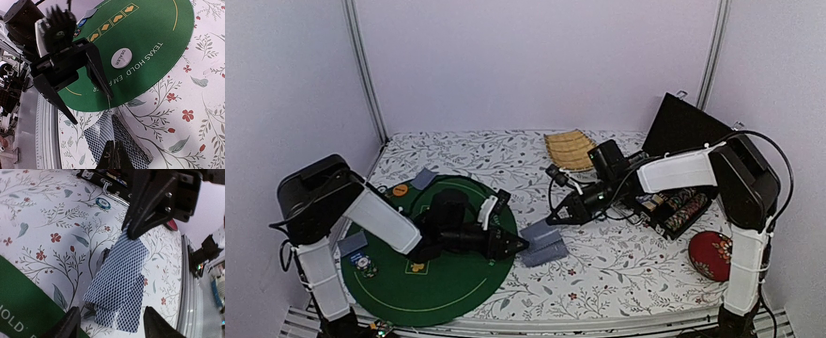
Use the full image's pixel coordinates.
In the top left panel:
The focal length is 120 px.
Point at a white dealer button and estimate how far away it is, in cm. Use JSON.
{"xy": [121, 57], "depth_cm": 23.4}
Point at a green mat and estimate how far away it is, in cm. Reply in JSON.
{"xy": [140, 32], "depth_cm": 23.6}
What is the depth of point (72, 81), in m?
0.204
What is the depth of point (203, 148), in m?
0.102
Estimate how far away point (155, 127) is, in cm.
15.1
